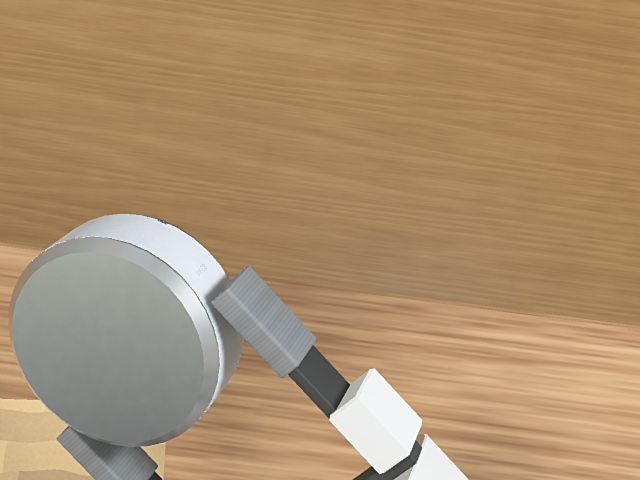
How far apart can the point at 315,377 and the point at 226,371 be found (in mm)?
35

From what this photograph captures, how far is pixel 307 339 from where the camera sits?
42.0 cm

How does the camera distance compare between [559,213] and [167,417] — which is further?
[559,213]

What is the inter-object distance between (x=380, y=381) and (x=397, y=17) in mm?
1166

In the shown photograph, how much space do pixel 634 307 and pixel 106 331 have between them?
1.18m

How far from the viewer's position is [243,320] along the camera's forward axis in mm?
404

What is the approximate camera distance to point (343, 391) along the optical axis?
0.42m

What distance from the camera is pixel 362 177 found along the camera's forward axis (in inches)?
58.90

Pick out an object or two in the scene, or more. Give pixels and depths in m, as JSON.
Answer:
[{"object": "can", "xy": [124, 330], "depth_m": 0.413}]

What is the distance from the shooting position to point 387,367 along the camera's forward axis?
540 mm

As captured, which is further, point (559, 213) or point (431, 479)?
point (559, 213)

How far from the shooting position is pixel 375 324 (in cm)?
54.3

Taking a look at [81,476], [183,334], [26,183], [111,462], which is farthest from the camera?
[26,183]

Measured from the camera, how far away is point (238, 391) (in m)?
0.54

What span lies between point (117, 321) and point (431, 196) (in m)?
1.11

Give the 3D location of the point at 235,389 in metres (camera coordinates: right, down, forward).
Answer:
(-0.040, 0.070, 0.535)

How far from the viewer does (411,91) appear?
1.52m

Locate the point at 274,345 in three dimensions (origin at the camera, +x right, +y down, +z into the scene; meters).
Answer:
(-0.016, 0.037, 0.404)
